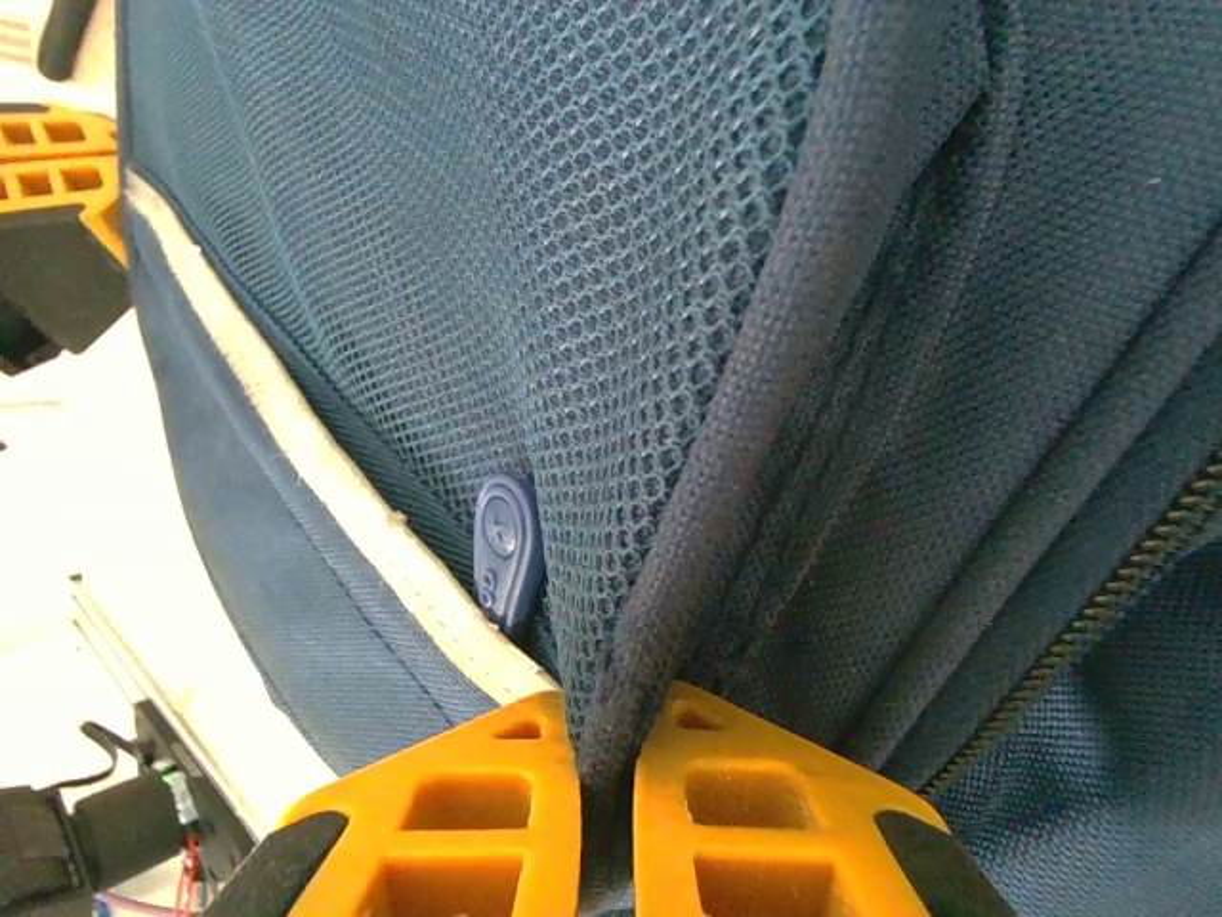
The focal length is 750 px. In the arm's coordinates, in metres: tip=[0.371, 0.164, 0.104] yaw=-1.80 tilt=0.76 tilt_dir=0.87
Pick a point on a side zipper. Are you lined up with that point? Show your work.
Side zipper: at (1198, 505)
Going straight down, the gripper lands at: (612, 725)
Offset right in the image ≈ 0.054 m
Offset up in the image ≈ 0.029 m
Image right, in the arm's axes = (cos(yaw), sin(yaw)) = (cos(-1.80), sin(-1.80)) = (-0.227, -0.974)
Image up, in the arm's axes = (-sin(yaw), cos(yaw)) = (0.974, -0.227)
Move = offset right × image right + offset up × image up = 0.054 × (-0.227, -0.974) + 0.029 × (0.974, -0.227) = (0.016, -0.059) m
Target = tip + move = (0.371, 0.164) + (0.016, -0.059) = (0.387, 0.105) m
Distance to move = √(0.016² + (-0.059)²) = 0.061 m
Lined up (within 0.02 m)? 0.061 ≥ 0.02, so no
